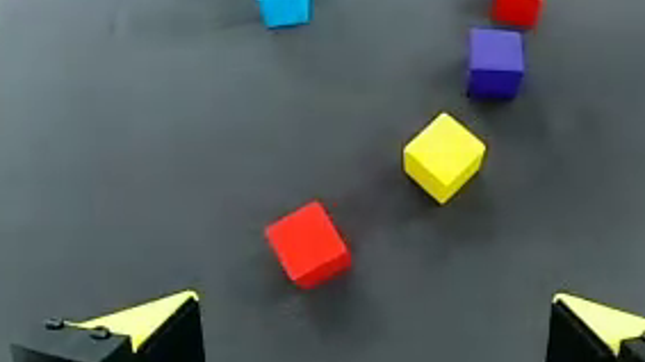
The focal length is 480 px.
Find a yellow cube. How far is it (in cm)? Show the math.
Location: (438, 160)
Edges: (418, 183), (468, 133)
Size in the image = √((468 − 418)² + (183 − 133)²) = 71 px
True size ≈ 3.6 cm
Depth = focal length × true size ÷ size in the image = 480 × 3.6 ÷ 71 = 24.3 cm
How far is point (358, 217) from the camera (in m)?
0.26
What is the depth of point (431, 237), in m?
0.25
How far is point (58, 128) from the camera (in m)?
0.30
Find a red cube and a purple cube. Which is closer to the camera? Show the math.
Red cube: pixel (313, 253), depth ≈ 22.0 cm
Purple cube: pixel (495, 48), depth ≈ 26.9 cm
Depths: 22.0 < 26.9
Answer: red cube
